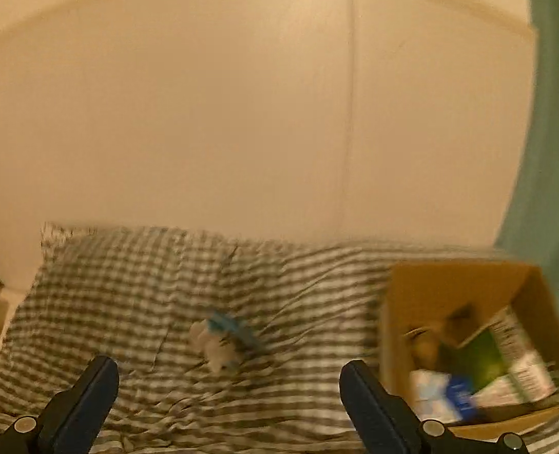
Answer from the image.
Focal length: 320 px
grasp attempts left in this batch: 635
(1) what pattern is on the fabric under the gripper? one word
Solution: checked
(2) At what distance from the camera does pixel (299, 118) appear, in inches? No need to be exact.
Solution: ~17 in
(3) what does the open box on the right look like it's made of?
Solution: brown cardboard
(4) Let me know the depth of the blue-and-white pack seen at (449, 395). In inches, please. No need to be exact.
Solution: ~9 in
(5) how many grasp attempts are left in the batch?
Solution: 635 grasp attempts
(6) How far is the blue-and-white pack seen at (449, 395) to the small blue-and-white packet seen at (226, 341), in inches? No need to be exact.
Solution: ~11 in
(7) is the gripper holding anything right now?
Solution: no, it's empty
